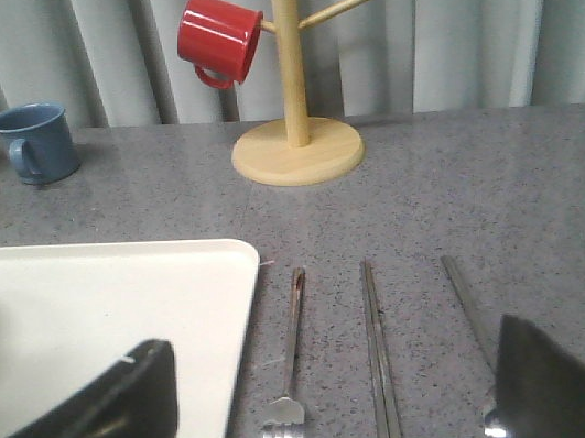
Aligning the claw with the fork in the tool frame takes 1 in left and 6 in down.
